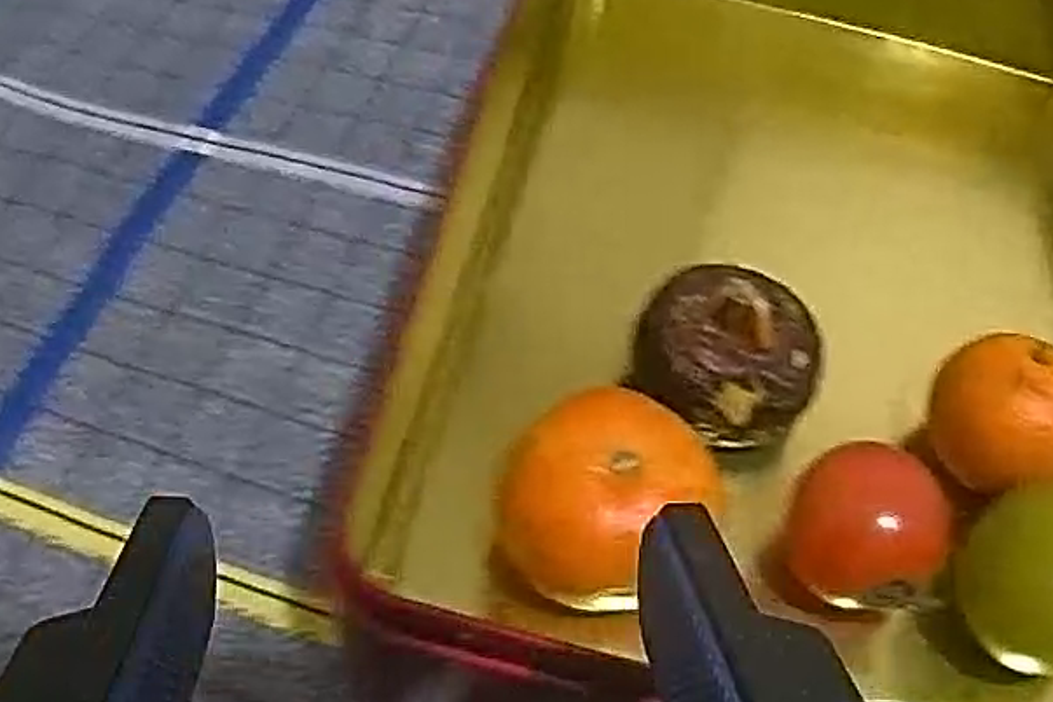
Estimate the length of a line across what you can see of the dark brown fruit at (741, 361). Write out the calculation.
Physical span ≈ 3.9 cm
Edge pixels: (646, 304), (809, 403)
Apparent span = √((809 − 646)² + (403 − 304)²) = 191 px
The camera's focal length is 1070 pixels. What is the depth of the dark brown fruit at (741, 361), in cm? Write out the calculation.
Distance from the camera = focal length × physical span / apparent span = 1070 × 3.9 / 191 = 21.8 cm
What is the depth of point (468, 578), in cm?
19.2
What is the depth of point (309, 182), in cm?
26.5
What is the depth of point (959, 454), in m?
0.189
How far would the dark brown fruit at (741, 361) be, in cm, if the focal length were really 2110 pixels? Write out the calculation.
Distance from the camera = focal length × physical span / apparent span = 2110 × 3.9 / 191 = 43.1 cm
